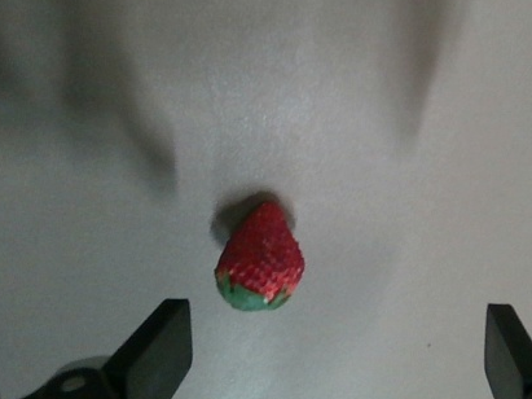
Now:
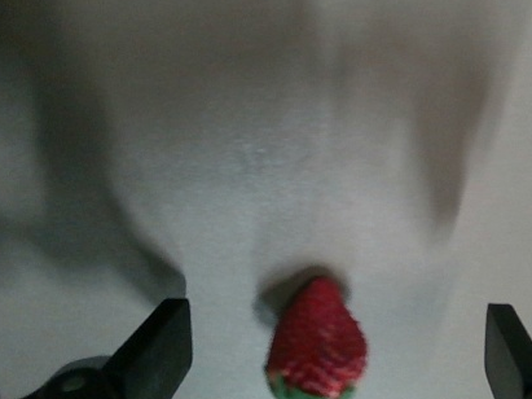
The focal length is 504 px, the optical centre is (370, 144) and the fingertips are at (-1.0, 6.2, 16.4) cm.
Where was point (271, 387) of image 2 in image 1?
[219, 287]
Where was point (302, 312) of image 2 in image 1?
[250, 227]
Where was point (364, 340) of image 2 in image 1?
[301, 257]
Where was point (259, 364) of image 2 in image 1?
[212, 271]
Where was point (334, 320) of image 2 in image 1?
[276, 235]
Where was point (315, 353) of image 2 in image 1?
[257, 257]
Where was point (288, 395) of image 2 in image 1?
[232, 291]
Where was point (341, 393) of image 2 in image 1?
[276, 294]
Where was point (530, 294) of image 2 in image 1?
[470, 255]
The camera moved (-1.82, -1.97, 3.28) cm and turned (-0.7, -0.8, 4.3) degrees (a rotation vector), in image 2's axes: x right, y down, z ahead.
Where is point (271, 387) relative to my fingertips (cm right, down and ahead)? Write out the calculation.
Match in image 1: (219, 287)
Lens distortion: small
Corrected for the turn = (219, 287) rotated by (0.7, 0.8, -4.3) degrees = (238, 290)
Parallax in y = 290 − 387 = -97 px
Pixels from centre = 290 − 144 = 146 px
Depth = (focal length × move down − pixels from centre × move ahead) / parallax = (504 × (-1.97) − 146 × 3.28) / (-97) = (-992.88 − 478.88) / (-97) = -1471.76 / (-97) = 15.2 cm
Right of the camera = (x − centre x) × depth / focal length = (271 − 370) × 15.2 / 504 = -3.0 cm
Down from the camera = (y − centre y) × depth / focal length = (387 − 144) × 15.2 / 504 = 7.3 cm
Offset = (right, down, depth) − fingertips = (-3.0, 7.3, 15.2) − (-1.0, 6.2, 16.4) = (-2.0, 1.1, -1.2) cm
Between the fingers? maybe
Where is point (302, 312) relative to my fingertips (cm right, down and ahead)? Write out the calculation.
Match in image 1: (250, 227)
Lens distortion: small
Corrected for the turn = (250, 227) rotated by (0.7, 0.8, -4.3) degrees = (264, 229)
Parallax in y = 229 − 312 = -83 px
Pixels from centre = 229 − 144 = 85 px
Depth = (focal length × move down − pixels from centre × move ahead) / parallax = (504 × (-1.97) − 85 × 3.28) / (-83) = (-992.88 − 278.8) / (-83) = -1271.68 / (-83) = 15.3 cm
Right of the camera = (x − centre x) × depth / focal length = (302 − 370) × 15.3 / 504 = -2.1 cm
Down from the camera = (y − centre y) × depth / focal length = (312 − 144) × 15.3 / 504 = 5.1 cm
Offset = (right, down, depth) − fingertips = (-2.1, 5.1, 15.3) − (-1.0, 6.2, 16.4) = (-1.1, -1.1, -1.1) cm
Between the fingers? maybe
